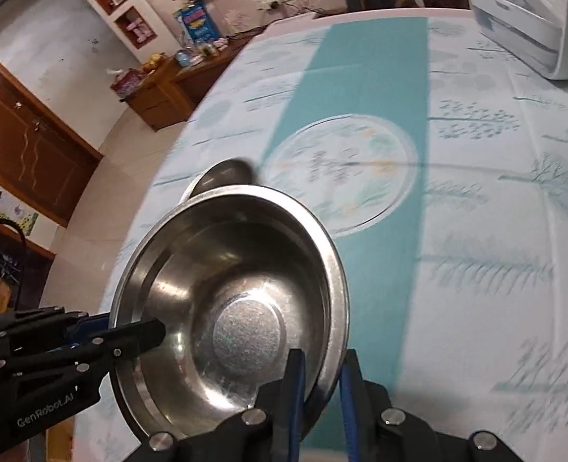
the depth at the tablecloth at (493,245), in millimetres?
Close to 246 millimetres.
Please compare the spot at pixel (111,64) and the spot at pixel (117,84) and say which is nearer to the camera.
Closer: the spot at pixel (117,84)
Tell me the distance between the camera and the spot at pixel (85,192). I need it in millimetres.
About 2794 millimetres from the camera.
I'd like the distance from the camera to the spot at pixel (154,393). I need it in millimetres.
The camera is 150 millimetres from the spot at pixel (154,393).
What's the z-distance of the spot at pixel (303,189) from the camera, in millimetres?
The depth is 380 millimetres.
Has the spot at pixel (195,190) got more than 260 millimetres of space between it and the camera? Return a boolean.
True
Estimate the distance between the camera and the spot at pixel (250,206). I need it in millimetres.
It's roughly 161 millimetres from the lens.
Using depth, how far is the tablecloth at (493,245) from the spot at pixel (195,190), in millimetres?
roughly 356 millimetres
